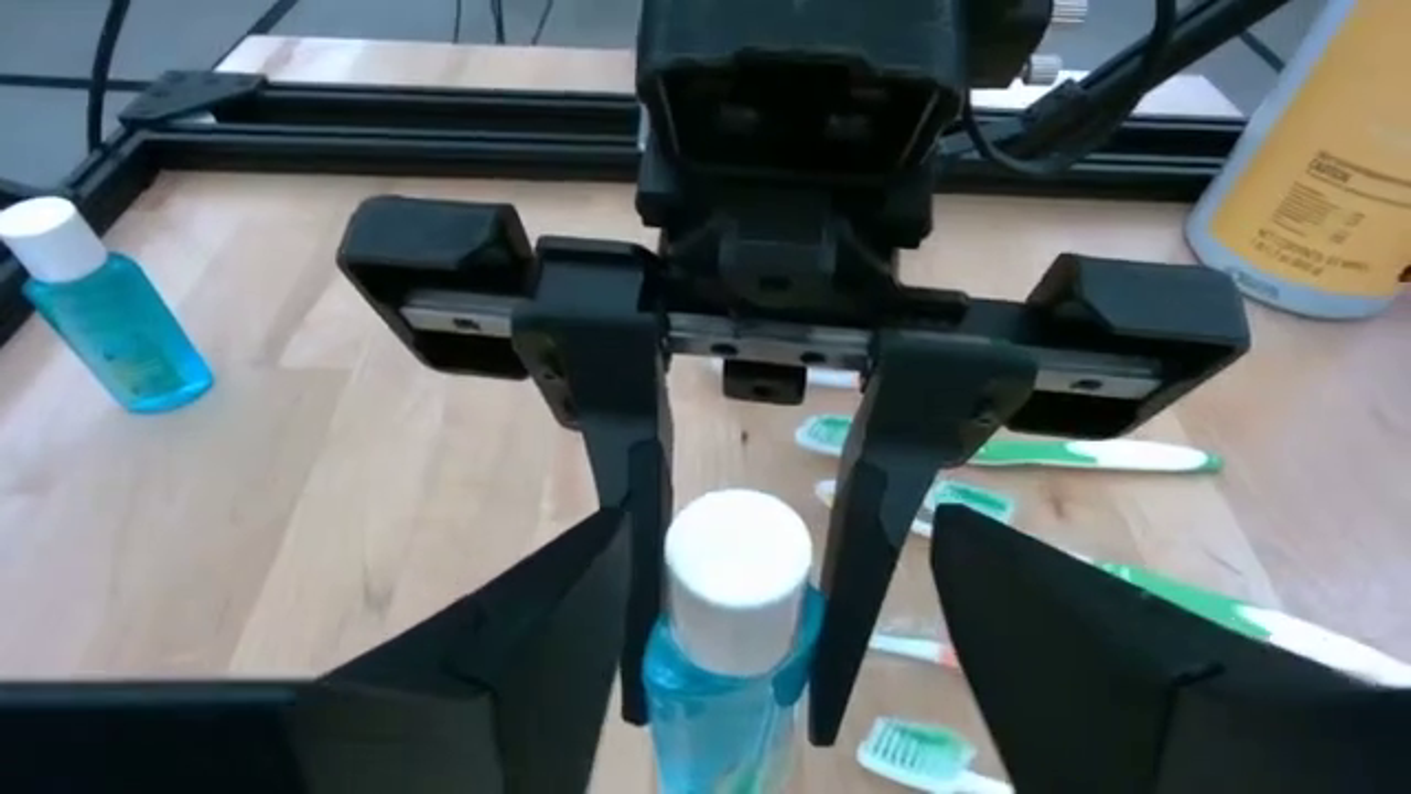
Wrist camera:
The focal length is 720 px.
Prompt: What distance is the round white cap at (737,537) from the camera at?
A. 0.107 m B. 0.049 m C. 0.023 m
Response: A.

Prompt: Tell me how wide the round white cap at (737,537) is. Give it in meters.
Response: 0.020 m

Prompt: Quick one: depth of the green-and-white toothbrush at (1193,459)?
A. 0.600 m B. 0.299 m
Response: B.

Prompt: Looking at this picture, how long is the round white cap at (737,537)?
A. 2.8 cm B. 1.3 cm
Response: A.

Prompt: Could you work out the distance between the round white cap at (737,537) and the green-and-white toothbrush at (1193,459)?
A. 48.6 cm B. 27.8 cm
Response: B.

